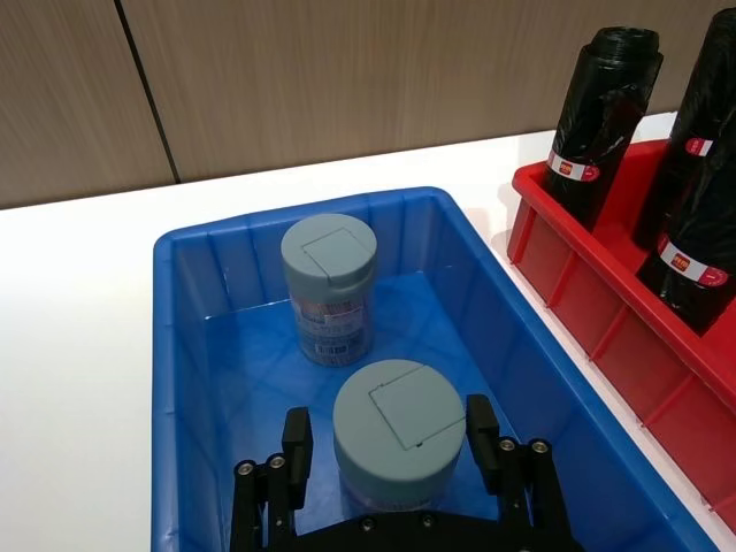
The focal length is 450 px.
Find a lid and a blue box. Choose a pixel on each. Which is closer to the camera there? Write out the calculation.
Lid: pixel (328, 250), depth: about 21.7 cm
Blue box: pixel (231, 368), depth: about 25.9 cm
Comparison: 21.7 < 25.9
Closer: lid
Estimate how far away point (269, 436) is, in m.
0.232
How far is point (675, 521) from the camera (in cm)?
14.8
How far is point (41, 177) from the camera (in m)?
0.360
